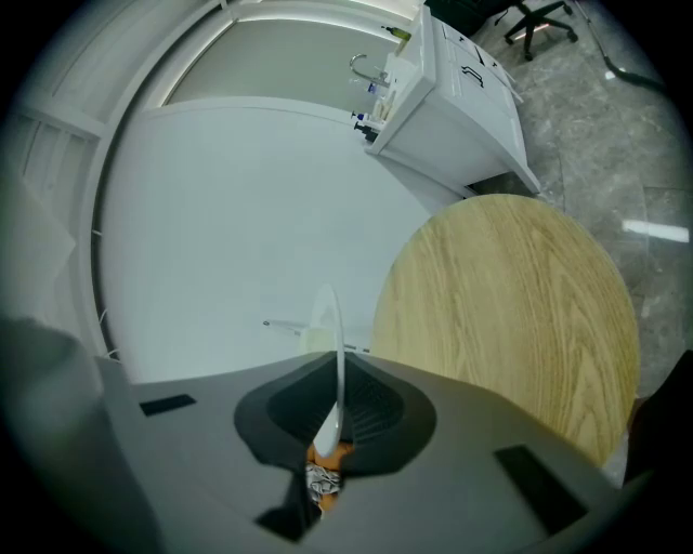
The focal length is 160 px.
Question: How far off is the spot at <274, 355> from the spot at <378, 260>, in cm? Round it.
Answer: 80 cm

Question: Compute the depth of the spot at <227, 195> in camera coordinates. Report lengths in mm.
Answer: I'd estimate 663 mm.

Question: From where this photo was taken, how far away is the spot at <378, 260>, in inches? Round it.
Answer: Close to 34 in.

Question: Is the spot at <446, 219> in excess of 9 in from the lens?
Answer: yes

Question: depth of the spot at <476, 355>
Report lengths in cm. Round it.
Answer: Estimated at 18 cm.

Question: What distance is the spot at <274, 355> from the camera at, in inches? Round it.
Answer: Estimated at 34 in.

